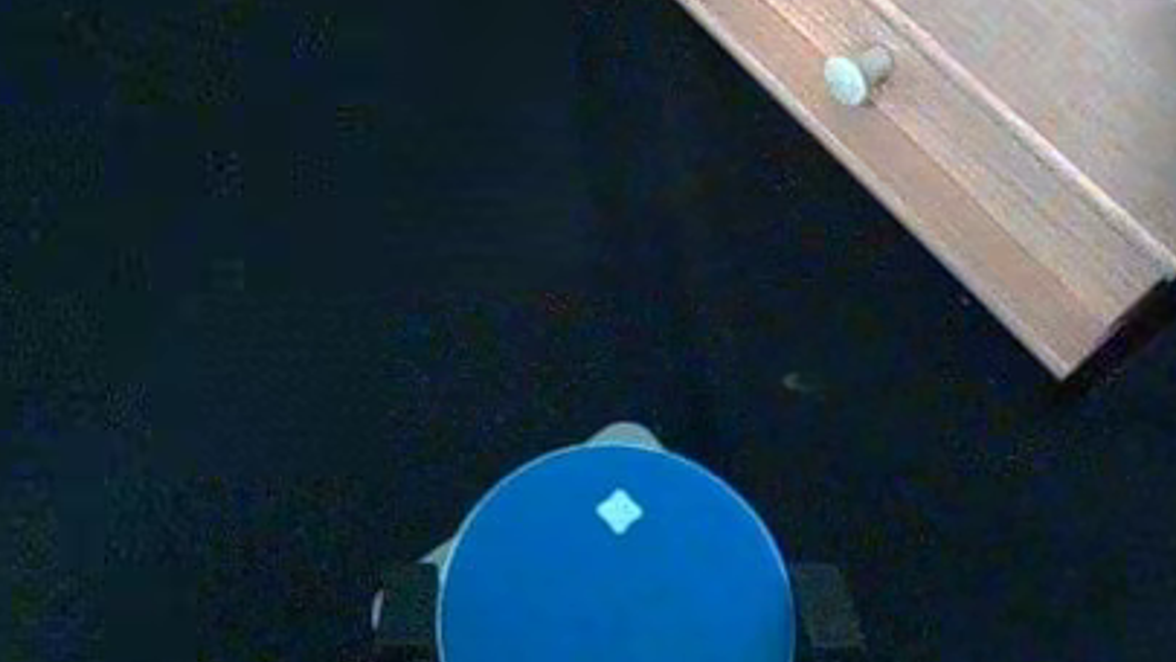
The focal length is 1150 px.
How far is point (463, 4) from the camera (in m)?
0.300
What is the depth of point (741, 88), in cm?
29.1
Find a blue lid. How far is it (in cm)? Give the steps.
Pixel: (617, 614)
Edge pixels: (438, 613), (791, 643)
Size in pixels = sqrt((791 - 438)**2 + (643 - 613)**2) = 354 px
True size ~ 4.7 cm
Depth = focal length * true size / size in pixels = 1150 * 4.7 / 354 = 15.3 cm
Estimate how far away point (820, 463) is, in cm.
24.2
